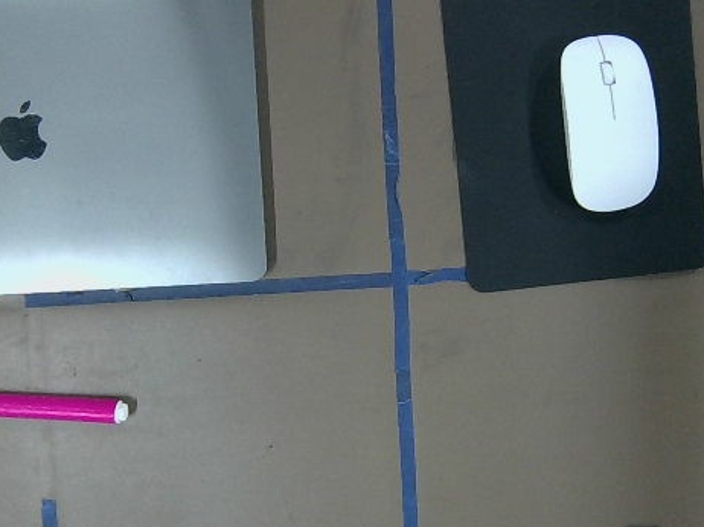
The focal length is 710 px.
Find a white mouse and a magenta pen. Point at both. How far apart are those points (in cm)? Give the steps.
White mouse: at (607, 79), depth ~ 43.8 cm
Magenta pen: at (105, 410), depth ~ 46.1 cm
Offset across the image ~ 38.1 cm
Depth offset = 46.1 - 43.8 = 2.3 cm
Total distance = sqrt(offset across the image**2 + depth offset**2) = sqrt(38.1**2 + 2.3**2) = 38.2 cm
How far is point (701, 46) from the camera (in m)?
0.460
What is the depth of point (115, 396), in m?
0.470
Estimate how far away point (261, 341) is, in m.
0.469
